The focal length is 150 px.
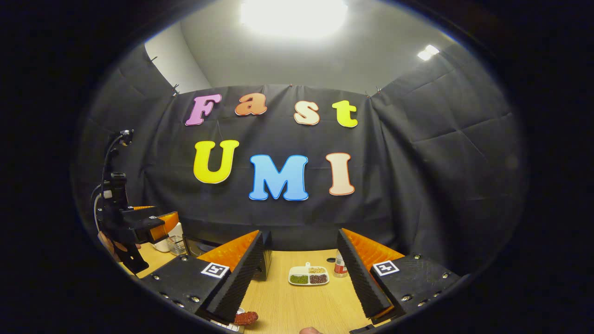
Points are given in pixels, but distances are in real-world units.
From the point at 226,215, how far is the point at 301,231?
1.408 feet

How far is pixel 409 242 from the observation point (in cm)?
58.9

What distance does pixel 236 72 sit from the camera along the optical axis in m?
1.646

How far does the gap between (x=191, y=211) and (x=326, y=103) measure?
1245mm

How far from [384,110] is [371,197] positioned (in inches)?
28.98

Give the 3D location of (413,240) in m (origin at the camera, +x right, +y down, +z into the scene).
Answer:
(0.668, 0.459, 0.577)

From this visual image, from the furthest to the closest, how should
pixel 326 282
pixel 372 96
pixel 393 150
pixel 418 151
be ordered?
1. pixel 372 96
2. pixel 393 150
3. pixel 418 151
4. pixel 326 282

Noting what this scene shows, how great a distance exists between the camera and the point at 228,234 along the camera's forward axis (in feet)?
2.318

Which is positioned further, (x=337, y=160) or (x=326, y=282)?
(x=337, y=160)

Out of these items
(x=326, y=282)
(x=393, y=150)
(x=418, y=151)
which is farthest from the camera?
(x=393, y=150)

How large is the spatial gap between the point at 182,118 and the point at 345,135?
3.948 ft

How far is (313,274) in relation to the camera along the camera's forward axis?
1.425 ft

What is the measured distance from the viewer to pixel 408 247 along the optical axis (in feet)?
1.913

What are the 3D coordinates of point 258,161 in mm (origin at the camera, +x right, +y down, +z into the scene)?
(-222, -57, 819)

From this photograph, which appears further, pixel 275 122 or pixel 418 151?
pixel 275 122

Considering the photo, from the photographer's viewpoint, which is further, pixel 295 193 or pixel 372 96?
pixel 372 96

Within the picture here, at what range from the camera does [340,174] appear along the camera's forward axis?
83.8 centimetres

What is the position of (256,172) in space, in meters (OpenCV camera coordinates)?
(-0.231, 0.017, 0.802)

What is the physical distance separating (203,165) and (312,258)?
843mm

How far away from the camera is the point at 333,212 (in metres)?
0.779

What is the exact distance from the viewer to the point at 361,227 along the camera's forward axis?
76.2cm

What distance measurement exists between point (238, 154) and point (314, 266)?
76.9cm

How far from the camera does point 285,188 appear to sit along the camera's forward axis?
0.799 meters
